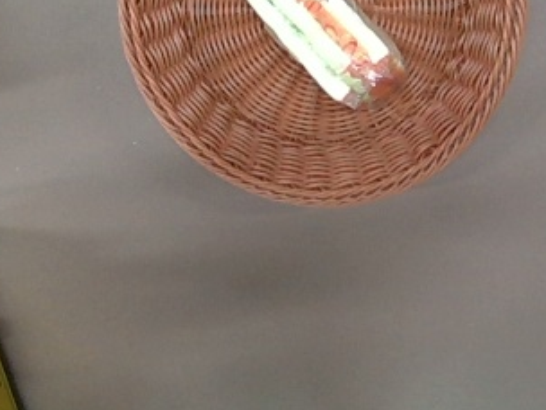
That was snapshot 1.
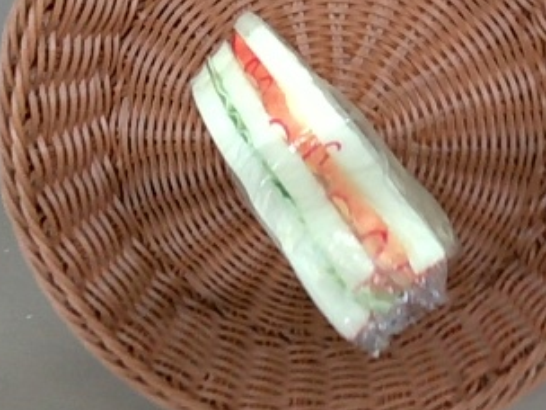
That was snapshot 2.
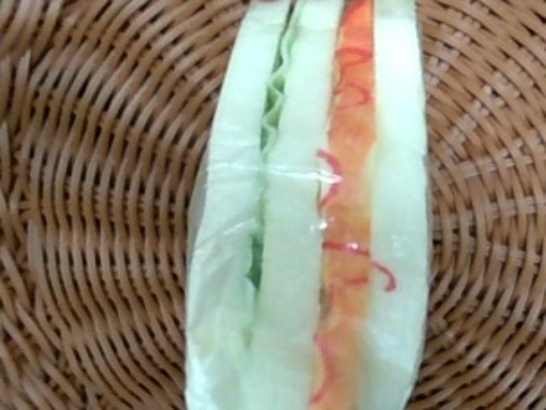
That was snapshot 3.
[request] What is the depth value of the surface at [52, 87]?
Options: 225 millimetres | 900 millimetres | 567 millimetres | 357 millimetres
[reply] 225 millimetres
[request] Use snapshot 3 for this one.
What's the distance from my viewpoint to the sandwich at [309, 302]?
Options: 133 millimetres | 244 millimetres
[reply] 133 millimetres
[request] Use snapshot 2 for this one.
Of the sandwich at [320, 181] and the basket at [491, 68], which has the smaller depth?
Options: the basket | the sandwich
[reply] the sandwich
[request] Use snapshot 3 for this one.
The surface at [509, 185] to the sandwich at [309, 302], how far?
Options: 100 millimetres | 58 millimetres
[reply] 100 millimetres
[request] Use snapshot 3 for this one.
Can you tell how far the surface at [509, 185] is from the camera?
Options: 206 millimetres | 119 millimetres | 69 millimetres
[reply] 206 millimetres
